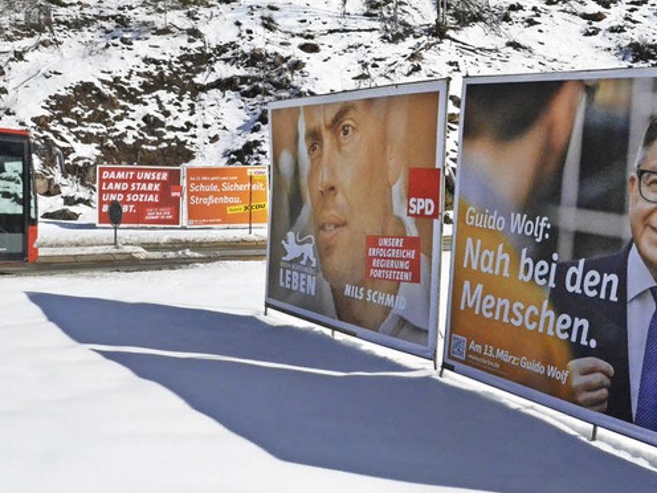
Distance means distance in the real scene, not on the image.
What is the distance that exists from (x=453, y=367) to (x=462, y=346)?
9.5 inches

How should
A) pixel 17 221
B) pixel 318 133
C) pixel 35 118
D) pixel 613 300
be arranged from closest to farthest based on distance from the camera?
pixel 613 300
pixel 318 133
pixel 17 221
pixel 35 118

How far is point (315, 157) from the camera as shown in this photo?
28.3ft

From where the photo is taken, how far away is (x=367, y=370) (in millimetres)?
7233

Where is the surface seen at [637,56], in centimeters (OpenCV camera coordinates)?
(1783, -1096, 4274)

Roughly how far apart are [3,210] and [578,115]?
12.3m

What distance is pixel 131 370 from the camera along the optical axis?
664 centimetres

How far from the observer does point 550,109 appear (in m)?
5.65

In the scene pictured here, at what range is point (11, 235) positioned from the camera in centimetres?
1474

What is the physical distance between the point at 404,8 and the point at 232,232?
28562mm

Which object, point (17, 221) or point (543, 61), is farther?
point (543, 61)

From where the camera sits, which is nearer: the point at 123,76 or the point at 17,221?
the point at 17,221

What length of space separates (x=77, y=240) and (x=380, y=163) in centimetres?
1573

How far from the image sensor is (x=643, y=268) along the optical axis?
16.2ft

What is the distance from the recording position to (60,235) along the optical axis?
22263 mm

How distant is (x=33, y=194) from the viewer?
591 inches

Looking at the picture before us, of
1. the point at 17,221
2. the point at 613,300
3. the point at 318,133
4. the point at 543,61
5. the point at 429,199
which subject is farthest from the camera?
the point at 543,61

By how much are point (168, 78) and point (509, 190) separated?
116 feet

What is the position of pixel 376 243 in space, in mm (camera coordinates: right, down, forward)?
(491, -34, 7596)

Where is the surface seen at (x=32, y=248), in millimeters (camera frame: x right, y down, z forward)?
(-5894, 38, 15078)

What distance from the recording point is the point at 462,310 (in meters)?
6.54

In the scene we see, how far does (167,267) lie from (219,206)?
422 inches

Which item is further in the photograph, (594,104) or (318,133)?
(318,133)
